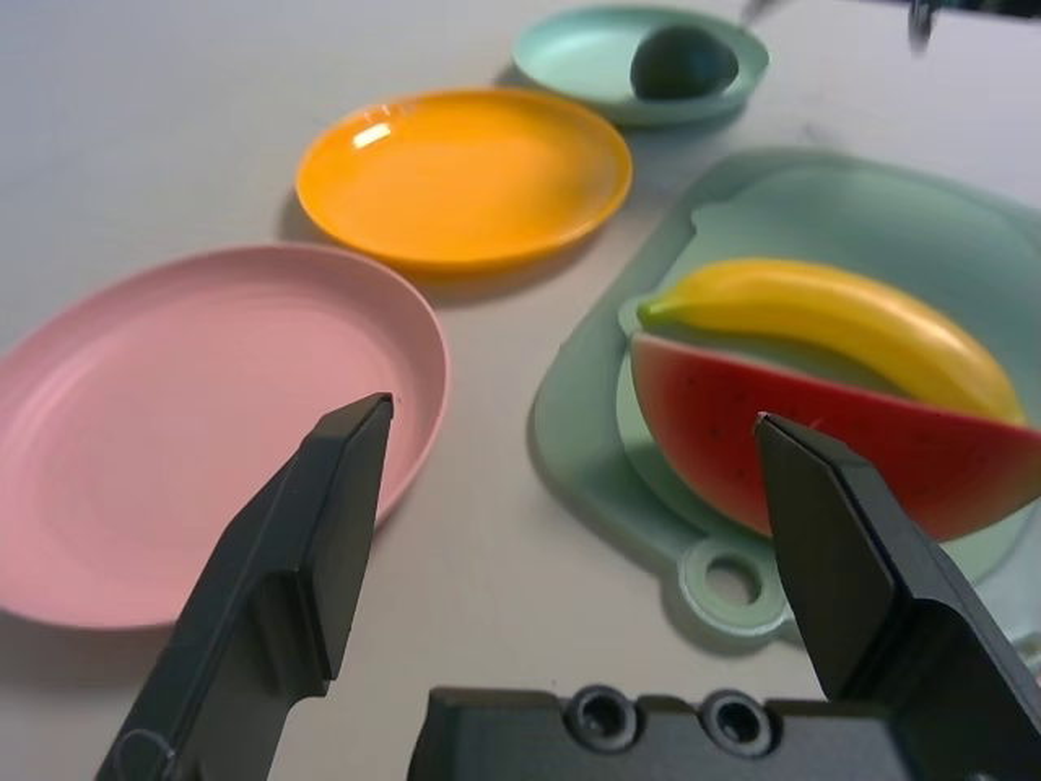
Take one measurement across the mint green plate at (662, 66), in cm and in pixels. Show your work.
Actual size: about 19.2 cm
Endpoints: (516, 66), (766, 66)
Size in pixels = 766 - 516 = 250 px
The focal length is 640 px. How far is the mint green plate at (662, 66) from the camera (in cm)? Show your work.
Distance from the camera = focal length * actual size / size in pixels = 640 * 19.2 / 250 = 49.2 cm
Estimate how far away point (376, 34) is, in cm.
58.3
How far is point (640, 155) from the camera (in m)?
0.432
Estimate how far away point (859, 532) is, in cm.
8.7
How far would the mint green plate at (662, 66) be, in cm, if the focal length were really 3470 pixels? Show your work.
Distance from the camera = focal length * actual size / size in pixels = 3470 * 19.2 / 250 = 266.5 cm
